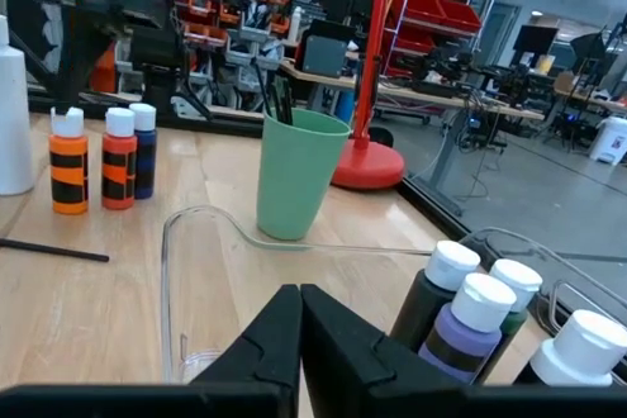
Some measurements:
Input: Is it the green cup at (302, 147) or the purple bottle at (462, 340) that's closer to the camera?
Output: That would be the purple bottle.
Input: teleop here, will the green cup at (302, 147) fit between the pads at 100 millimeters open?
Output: yes
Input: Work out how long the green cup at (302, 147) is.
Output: Best guess, 134 millimeters.
